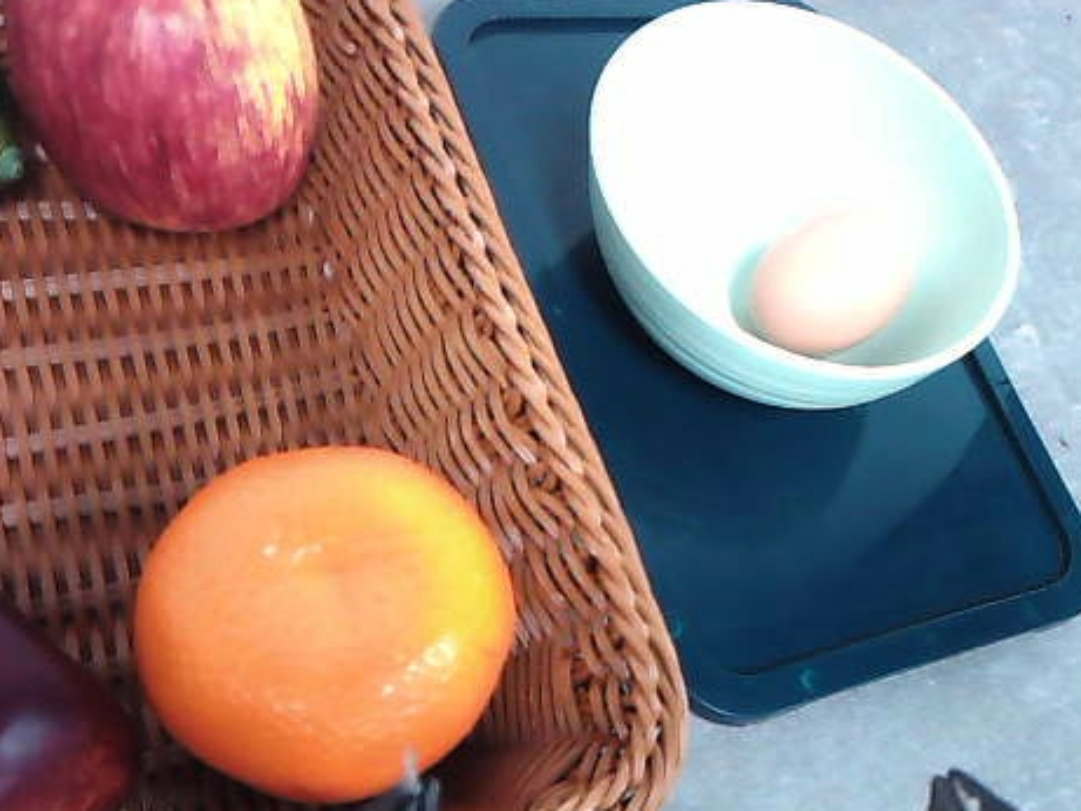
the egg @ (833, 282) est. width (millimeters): 54
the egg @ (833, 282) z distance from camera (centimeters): 34
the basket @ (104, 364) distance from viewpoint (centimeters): 28
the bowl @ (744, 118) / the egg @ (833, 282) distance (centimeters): 7
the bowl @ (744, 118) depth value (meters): 0.37
